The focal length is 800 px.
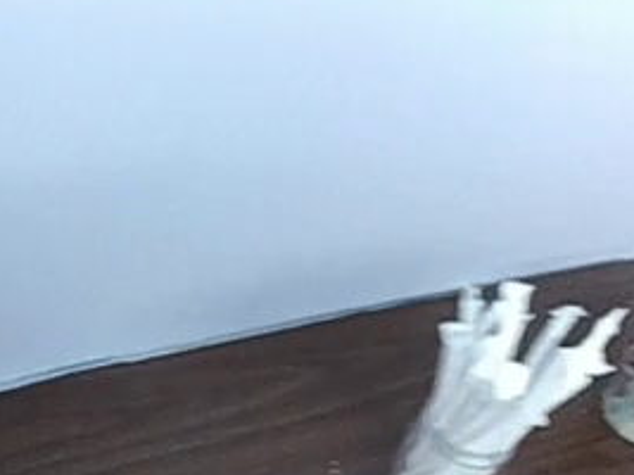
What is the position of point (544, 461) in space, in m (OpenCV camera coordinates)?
(0.191, 0.187, 0.632)

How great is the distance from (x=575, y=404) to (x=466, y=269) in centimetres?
17.5

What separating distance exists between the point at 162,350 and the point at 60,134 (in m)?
0.224

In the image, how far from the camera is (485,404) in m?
0.414

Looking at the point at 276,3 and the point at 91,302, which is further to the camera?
the point at 91,302

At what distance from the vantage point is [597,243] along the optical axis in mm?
848

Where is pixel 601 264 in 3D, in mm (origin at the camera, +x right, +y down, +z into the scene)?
(322, 26, 866)

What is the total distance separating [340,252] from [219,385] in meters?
0.156

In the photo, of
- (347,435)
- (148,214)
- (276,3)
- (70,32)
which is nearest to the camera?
(70,32)

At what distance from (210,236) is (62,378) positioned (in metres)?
0.165

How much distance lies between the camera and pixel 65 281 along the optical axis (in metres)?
0.583

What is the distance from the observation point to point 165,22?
19.27 inches

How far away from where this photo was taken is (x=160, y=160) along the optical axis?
554 millimetres

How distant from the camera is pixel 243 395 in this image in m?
0.634

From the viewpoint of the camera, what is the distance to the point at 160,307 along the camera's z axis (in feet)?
2.112

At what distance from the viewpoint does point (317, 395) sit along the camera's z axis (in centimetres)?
64.7

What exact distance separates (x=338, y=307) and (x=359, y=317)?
2.3 centimetres

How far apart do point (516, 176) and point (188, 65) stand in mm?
341

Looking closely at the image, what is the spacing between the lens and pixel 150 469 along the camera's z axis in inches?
22.22

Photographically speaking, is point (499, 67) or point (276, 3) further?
point (499, 67)

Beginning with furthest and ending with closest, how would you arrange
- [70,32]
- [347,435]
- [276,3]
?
[347,435]
[276,3]
[70,32]

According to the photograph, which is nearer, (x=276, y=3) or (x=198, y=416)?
(x=276, y=3)

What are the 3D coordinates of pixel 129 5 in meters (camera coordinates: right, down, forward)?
(-0.115, -0.143, 0.471)
